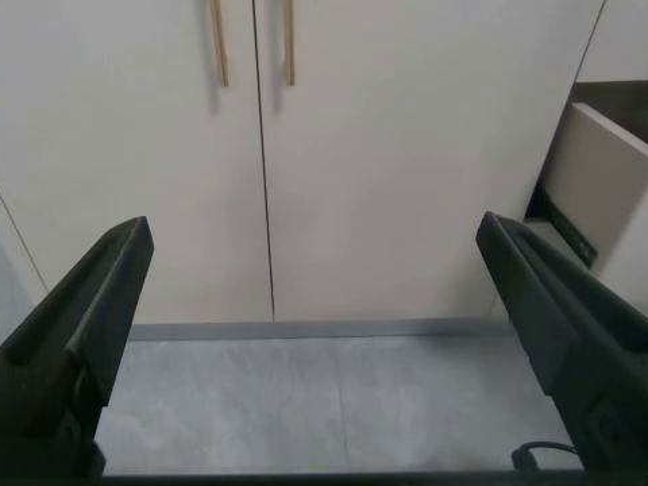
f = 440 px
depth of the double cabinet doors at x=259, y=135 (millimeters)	597
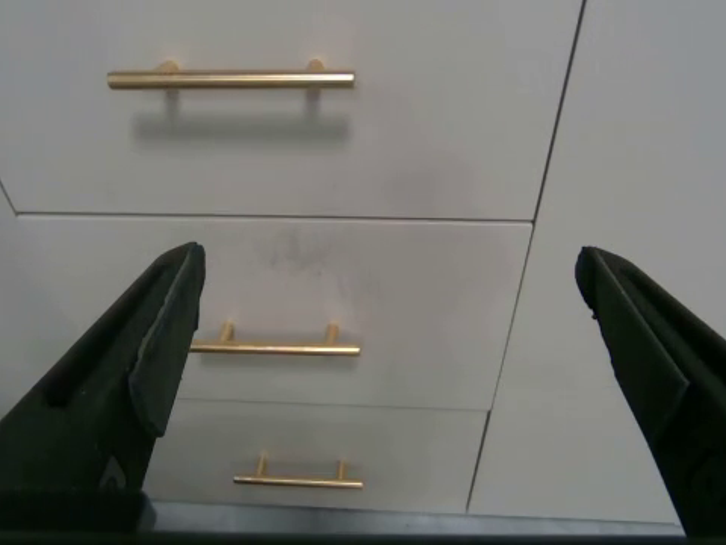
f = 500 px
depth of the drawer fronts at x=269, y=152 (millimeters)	336
